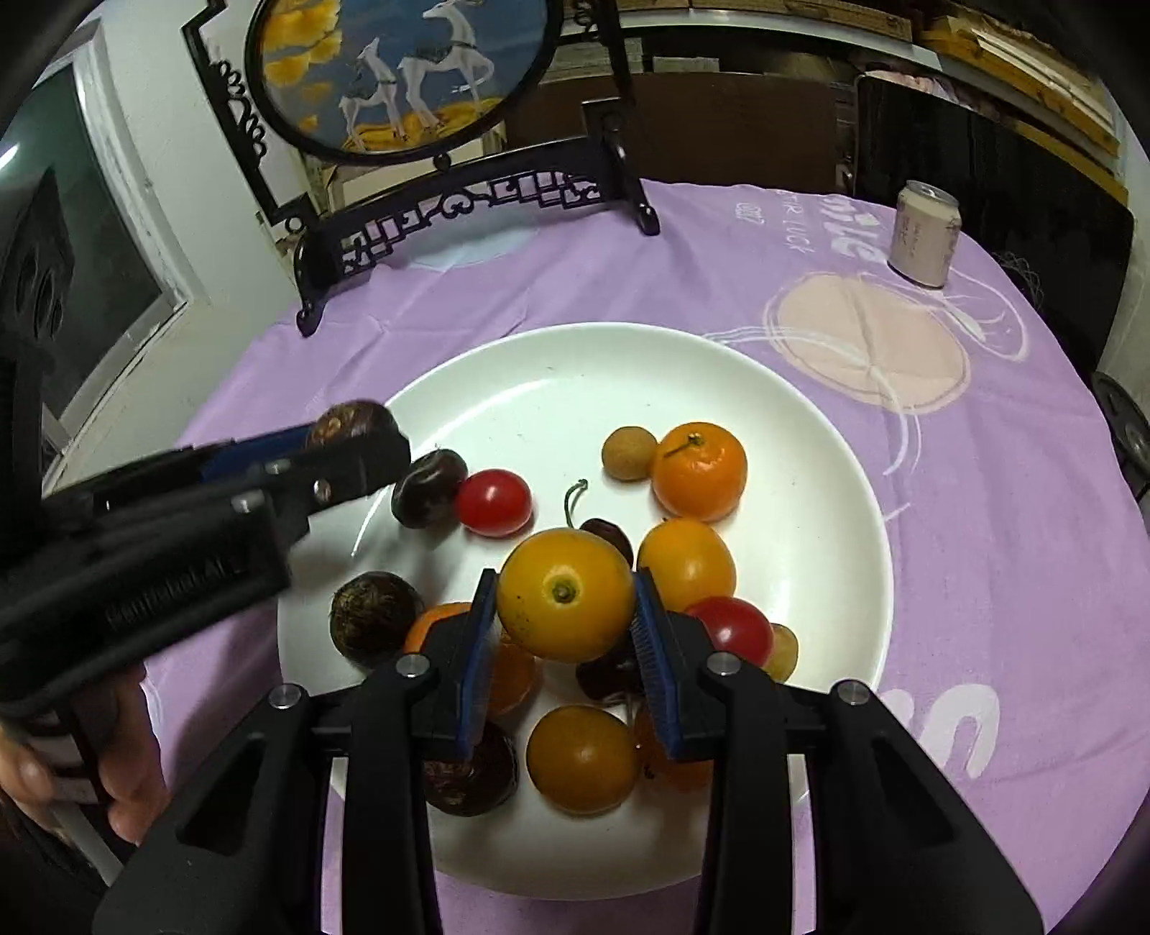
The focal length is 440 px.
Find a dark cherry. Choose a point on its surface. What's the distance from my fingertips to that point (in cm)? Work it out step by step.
Where the fingertips would meet: at (573, 591), depth ≈ 12.9 cm
Dark cherry: at (421, 498), depth ≈ 18.3 cm
Ahead = object depth − fingertip depth = 18.3 − 12.9 = 5.4 cm
Right of the fingertips ≈ -6.5 cm
Down from the fingertips ≈ -2.4 cm
Total distance = √(ahead² + right² + down²) = √(5.4² + (-6.5)² + (-2.4)²) = 8.8 cm
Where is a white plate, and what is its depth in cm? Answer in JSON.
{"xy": [532, 403], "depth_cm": 23.8}
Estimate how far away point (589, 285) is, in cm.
33.3
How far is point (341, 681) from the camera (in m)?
0.156
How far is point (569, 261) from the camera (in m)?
0.368
